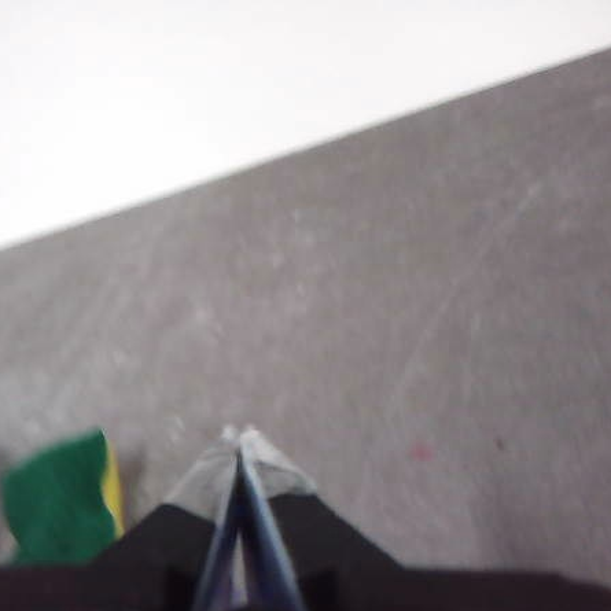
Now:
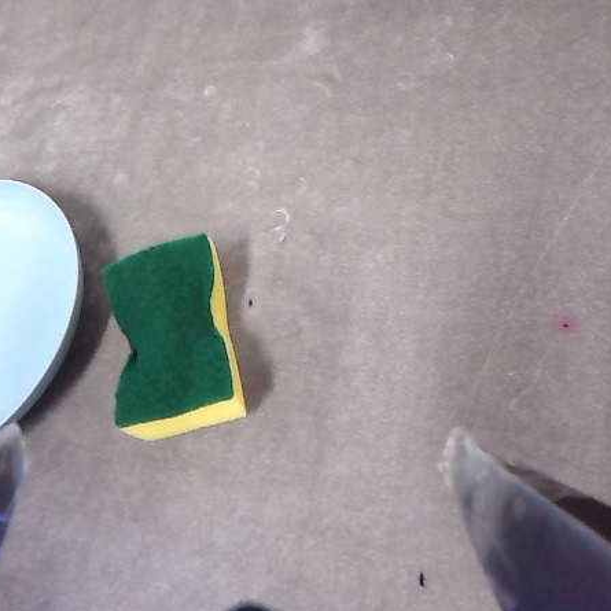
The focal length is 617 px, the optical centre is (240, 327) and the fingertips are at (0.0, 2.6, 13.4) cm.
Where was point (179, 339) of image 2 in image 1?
[66, 516]
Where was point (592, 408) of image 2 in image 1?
[453, 511]
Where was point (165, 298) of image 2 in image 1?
[57, 485]
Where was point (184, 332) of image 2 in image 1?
[72, 509]
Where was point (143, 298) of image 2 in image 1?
[36, 490]
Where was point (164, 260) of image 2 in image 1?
[60, 455]
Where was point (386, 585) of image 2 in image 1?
out of view
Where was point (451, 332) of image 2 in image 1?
[326, 479]
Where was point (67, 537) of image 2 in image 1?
out of view
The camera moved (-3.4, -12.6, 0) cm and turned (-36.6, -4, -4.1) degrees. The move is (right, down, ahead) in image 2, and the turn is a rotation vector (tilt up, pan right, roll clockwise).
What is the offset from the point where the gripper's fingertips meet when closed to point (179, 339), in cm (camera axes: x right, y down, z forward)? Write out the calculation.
In image 1: (66, 516)
Lens distortion: small
Corrected for the turn = (66, 516) rotated by (36.6, 4, 4.1) degrees = (112, 96)
Shift in y = 96 − 339 = -243 px
Pixels from centre = 96 − 327 = -231 px
Depth = (focal length × move down − pixels from centre × move ahead) / shift = (617 × (-12.6) − (-231) × 0) / (-243) = (-7774.2 − 0) / (-243) = -7774.2 / (-243) = 32.0 cm
Right of the camera = (x − centre x) × depth / focal length = (179 − 240) × 32.0 / 617 = -3.2 cm
Down from the camera = (y − centre y) × depth / focal length = (339 − 327) × 32.0 / 617 = 0.6 cm
From the fingertips = (right, down, depth) − fingertips = (-3.2, 0.6, 32.0) − (0.0, 2.6, 13.4) = (-3.2, -2.0, 18.6) cm
Between the fingers? no
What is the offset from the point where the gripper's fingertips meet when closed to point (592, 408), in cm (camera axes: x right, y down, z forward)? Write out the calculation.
In image 1: (453, 511)
Lens distortion: small
Corrected for the turn = (453, 511) rotated by (36.6, 4, 4.1) degrees = (507, 120)
Shift in y = 120 − 408 = -288 px
Pixels from centre = 120 − 327 = -207 px
Depth = (focal length × move down − pixels from centre × move ahead) / shift = (617 × (-12.6) − (-207) × 0) / (-288) = (-7774.2 − 0) / (-288) = -7774.2 / (-288) = 27.0 cm
Right of the camera = (x − centre x) × depth / focal length = (592 − 240) × 27.0 / 617 = 15.4 cm
Down from the camera = (y − centre y) × depth / focal length = (408 − 327) × 27.0 / 617 = 3.5 cm
From the fingertips = (right, down, depth) − fingertips = (15.4, 3.5, 27.0) − (0.0, 2.6, 13.4) = (15.4, 0.9, 13.6) cm
Between the fingers? no
